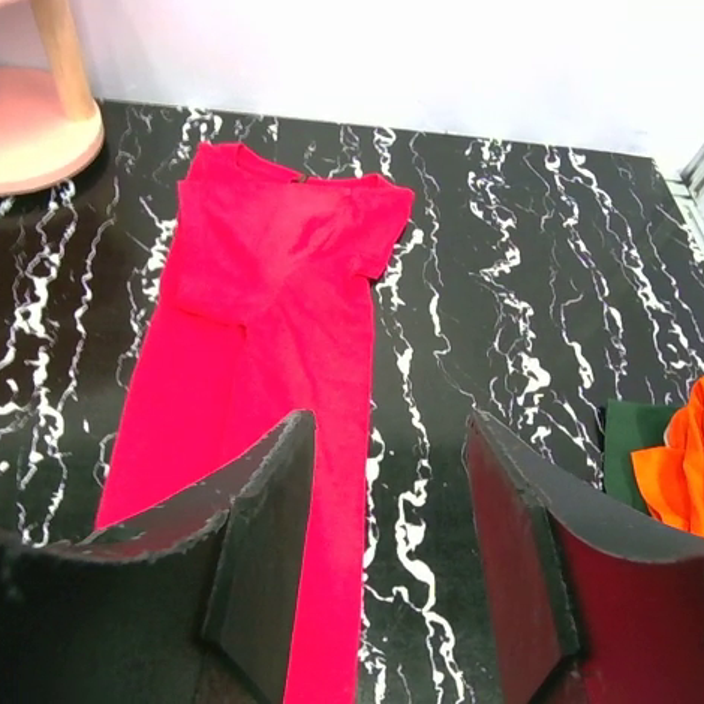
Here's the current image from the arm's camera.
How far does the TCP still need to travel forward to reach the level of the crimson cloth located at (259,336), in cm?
Around 25.1 cm.
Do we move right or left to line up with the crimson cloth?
Left.
